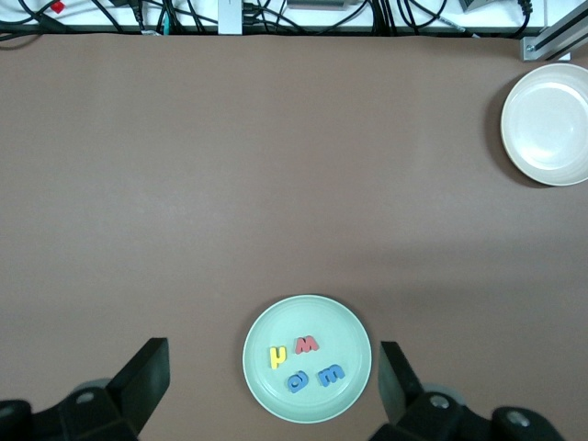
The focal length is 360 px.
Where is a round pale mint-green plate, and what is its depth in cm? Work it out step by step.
Pixel: (319, 317)
Edges: (306, 295), (306, 423)
Span in pixels = 423 - 295 = 128 px
True span ~ 19.7 cm
Distance = focal length * true span / span in pixels = 360 * 19.7 / 128 = 55.4 cm
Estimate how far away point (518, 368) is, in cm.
58.9
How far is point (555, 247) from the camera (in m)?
0.595
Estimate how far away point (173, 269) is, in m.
0.567
